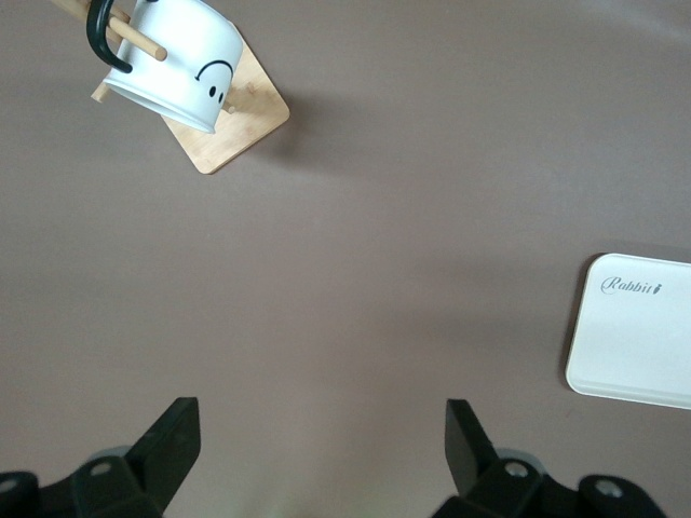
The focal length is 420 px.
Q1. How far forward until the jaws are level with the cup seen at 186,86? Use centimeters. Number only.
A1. 18.4

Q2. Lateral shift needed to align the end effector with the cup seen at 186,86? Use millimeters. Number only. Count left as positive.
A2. +120

